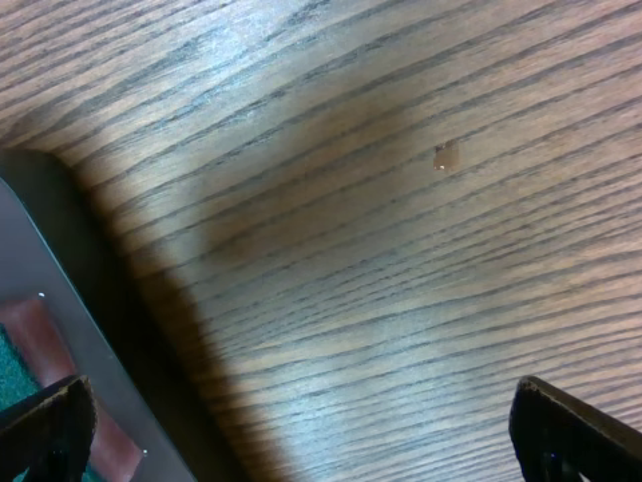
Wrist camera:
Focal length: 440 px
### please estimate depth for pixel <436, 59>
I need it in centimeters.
The depth is 14.7 cm.

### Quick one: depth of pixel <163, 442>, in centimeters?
Approximately 19.8 cm.

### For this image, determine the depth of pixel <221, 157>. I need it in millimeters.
156 mm, roughly.

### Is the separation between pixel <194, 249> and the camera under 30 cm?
yes

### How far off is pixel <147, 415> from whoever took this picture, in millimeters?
Roughly 192 mm.

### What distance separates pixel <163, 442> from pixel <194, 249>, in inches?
Looks like 3.9 in.

